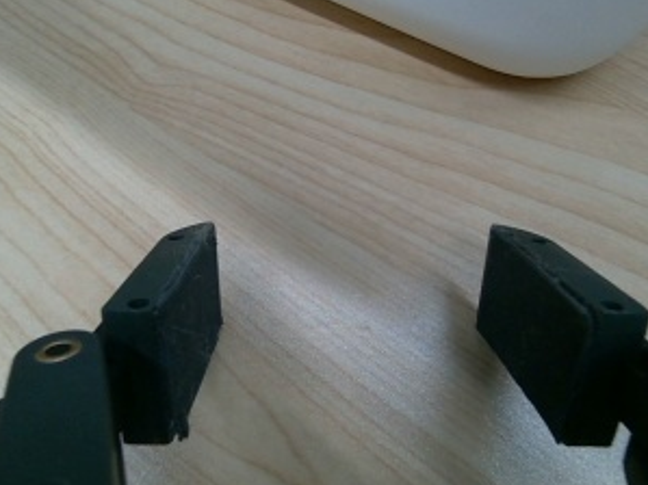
The front-to-back separation from the surface at (376,390) back to the surface at (187,163) is 2.8 cm.
The surface at (124,74) and the surface at (382,130) are 8.1 cm apart.
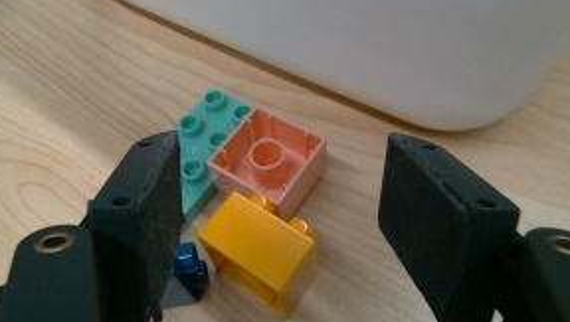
The front-to-back separation from the surface at (165,315) back to the surface at (567,76) is 4.5 cm.
The surface at (430,40) and the surface at (165,315) are 12.7 cm apart.
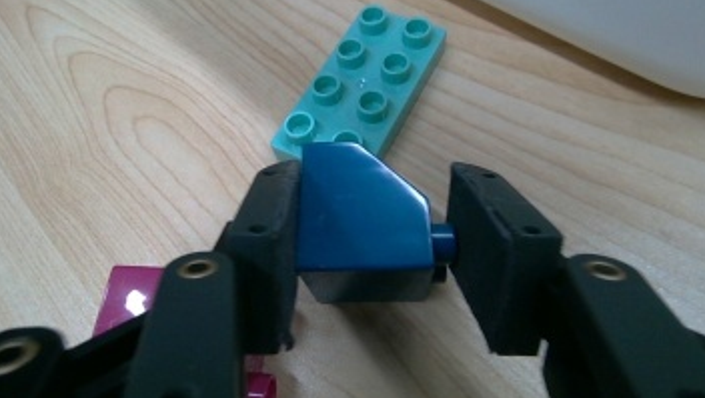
The surface at (237,105) and the surface at (669,207) are 13.6 cm apart.
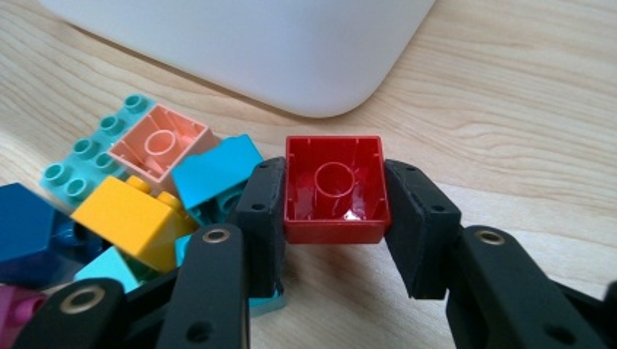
The surface at (159,270) and the surface at (439,215) are 8.5 cm apart.
